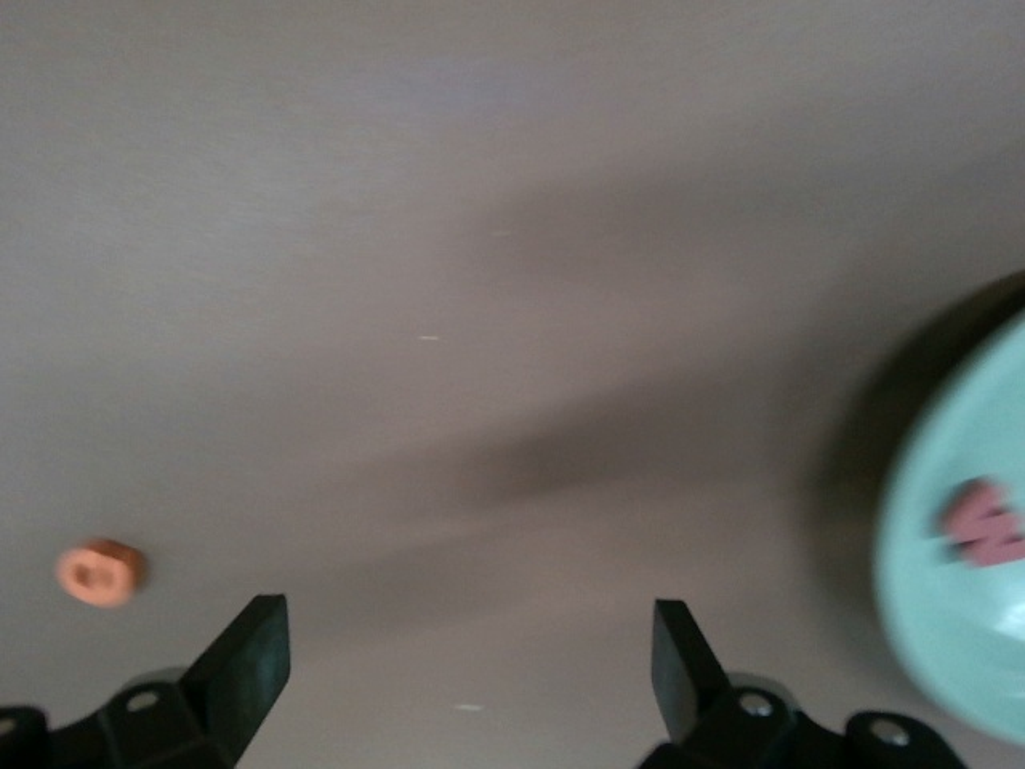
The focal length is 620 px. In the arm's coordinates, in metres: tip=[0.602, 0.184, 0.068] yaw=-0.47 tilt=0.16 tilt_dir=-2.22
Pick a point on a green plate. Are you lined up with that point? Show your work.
Green plate: at (945, 627)
Where the gripper would land: (491, 491)
Offset right in the picture ≈ 0.174 m
Offset up in the picture ≈ -0.053 m
Picture right, in the arm's axes = (cos(yaw), sin(yaw)) = (cos(-0.47), sin(-0.47)) = (0.892, -0.453)
Picture up, in the arm's axes = (-sin(yaw), cos(yaw)) = (0.453, 0.892)
Move = offset right * picture right + offset up * picture up = 0.174 * (0.892, -0.453) + (-0.053) * (0.453, 0.892) = (0.131, -0.126) m
Target = tip + move = (0.602, 0.184) + (0.131, -0.126) = (0.733, 0.058) m
Distance to move = sqrt(0.131^2 + (-0.126)^2) = 0.182 m
Lined up (within 0.02 m)? 0.182 >= 0.02, so no
